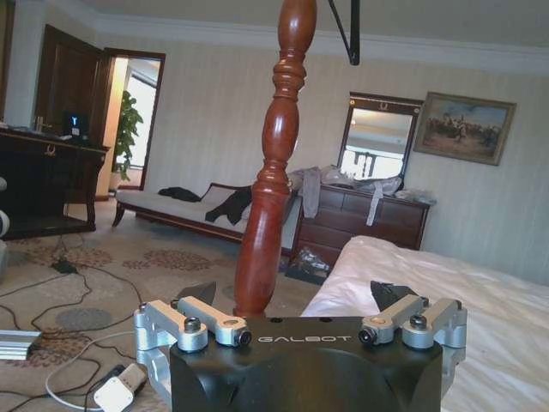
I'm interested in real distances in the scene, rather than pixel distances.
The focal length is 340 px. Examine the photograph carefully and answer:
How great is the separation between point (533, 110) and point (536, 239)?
4.057ft

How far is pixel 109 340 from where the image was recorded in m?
1.498

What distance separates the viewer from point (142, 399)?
115.7 cm

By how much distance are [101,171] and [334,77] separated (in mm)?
3434

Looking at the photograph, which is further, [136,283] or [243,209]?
[243,209]

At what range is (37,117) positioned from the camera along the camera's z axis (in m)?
3.769

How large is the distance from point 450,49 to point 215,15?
2.509m

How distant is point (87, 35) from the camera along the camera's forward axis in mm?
4326

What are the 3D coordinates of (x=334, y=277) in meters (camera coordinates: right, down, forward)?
(0.161, 0.185, 0.931)

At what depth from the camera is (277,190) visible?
747 millimetres

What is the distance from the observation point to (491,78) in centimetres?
326.8

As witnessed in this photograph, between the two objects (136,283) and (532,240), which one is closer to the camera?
(136,283)

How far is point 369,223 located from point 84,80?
3.830 meters

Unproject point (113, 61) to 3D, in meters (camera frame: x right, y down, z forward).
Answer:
(-2.162, -1.983, 4.458)

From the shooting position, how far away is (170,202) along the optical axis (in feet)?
11.629

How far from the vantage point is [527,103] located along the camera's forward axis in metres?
3.197

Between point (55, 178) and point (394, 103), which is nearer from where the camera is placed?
point (55, 178)
